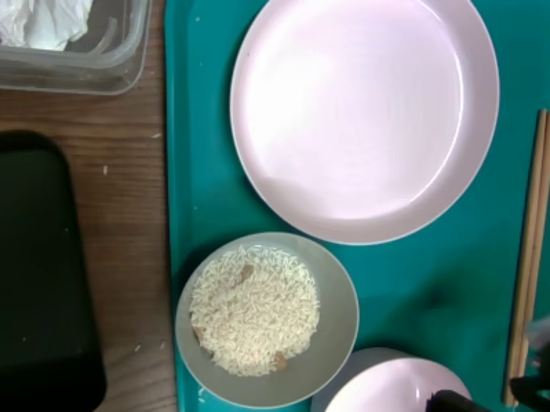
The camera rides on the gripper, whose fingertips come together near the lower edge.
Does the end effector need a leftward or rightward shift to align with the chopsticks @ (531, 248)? right
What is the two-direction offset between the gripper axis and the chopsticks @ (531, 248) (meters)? right by 0.250 meters and down by 0.080 meters
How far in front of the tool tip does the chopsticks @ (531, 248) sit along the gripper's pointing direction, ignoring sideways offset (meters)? 0.242 meters
